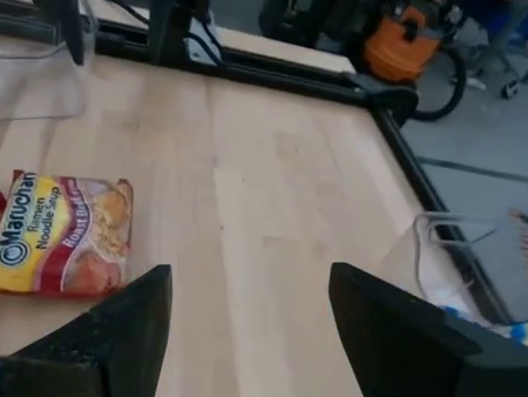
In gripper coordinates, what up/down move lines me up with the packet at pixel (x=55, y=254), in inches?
It's 3.0 in down in the gripper's frame.
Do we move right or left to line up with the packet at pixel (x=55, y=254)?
Left, that's it.
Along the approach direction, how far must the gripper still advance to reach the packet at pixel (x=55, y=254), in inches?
6.4 in along the approach axis.
